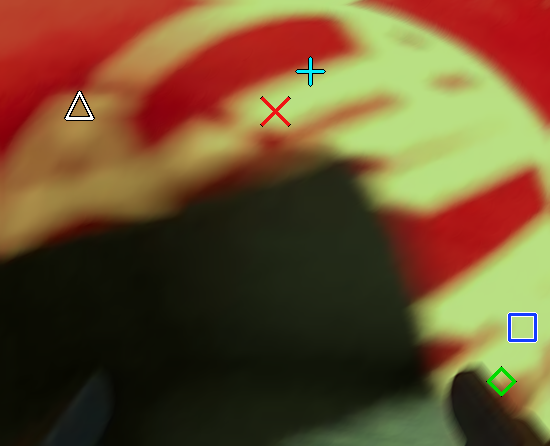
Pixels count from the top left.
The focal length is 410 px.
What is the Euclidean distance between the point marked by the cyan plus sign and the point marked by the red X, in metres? 0.031 m.
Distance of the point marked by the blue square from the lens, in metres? 0.191 m.
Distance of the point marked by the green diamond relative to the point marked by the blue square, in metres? 0.034 m.
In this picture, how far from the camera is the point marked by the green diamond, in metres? 0.179 m.
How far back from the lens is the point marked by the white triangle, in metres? 0.173 m.
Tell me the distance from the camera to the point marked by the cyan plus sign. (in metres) 0.192 m.
